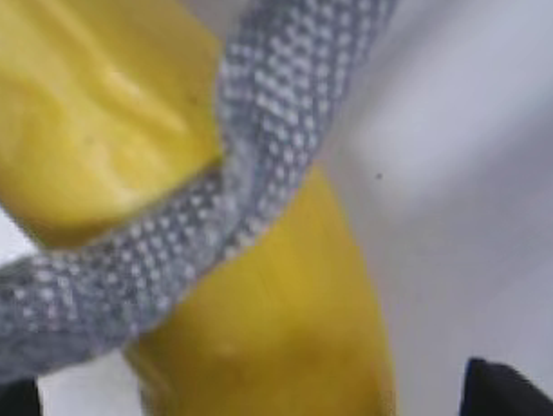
what is distance of the grey bag handle seen at (91, 275) to the camera
Use inches. No need to be exact. 4 inches.
Are the camera and the surface at (102, 198) less than 10 inches apart? Yes.
Report the point-to-point distance between the surface at (94, 151) and the surface at (194, 304). Use inches. No need to be exact. 1 inch.
Camera-to-surface at (102, 42) range (inches)? No need to be exact. 4 inches.
How far from the camera would you say the surface at (228, 306) is (inches)? No need to be exact. 4 inches.
